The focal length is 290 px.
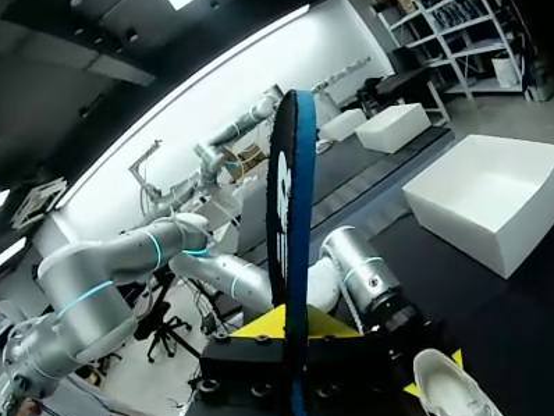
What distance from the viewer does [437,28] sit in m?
2.932

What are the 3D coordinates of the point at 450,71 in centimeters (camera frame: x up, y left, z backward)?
(222.6, -279.4, -378.1)

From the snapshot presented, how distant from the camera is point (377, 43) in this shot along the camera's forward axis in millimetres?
4126

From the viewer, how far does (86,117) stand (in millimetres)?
4280

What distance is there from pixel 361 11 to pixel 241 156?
3226 millimetres

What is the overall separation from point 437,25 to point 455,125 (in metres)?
1.442

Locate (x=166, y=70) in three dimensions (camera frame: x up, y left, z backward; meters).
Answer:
(2.254, 1.871, -4.225)

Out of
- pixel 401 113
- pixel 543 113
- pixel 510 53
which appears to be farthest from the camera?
pixel 510 53

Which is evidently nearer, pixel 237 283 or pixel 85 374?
pixel 237 283

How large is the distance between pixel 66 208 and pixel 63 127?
1.611 m

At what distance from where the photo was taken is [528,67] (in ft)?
6.509

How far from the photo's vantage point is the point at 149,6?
8.905 ft

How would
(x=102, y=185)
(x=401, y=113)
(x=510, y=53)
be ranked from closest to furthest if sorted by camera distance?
(x=401, y=113)
(x=510, y=53)
(x=102, y=185)

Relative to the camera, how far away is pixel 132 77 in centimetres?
357.1

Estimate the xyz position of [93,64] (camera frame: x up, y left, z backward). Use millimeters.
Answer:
(1553, 2068, -2497)

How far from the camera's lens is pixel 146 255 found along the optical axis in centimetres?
55.1

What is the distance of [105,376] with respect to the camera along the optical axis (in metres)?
3.121

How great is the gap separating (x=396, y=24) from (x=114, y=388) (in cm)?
655.5

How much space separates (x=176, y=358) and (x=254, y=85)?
397.7cm

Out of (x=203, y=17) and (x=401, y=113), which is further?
(x=203, y=17)

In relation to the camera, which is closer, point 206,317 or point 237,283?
point 237,283

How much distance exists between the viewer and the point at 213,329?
1965 millimetres

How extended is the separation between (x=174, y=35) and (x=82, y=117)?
218.8 centimetres
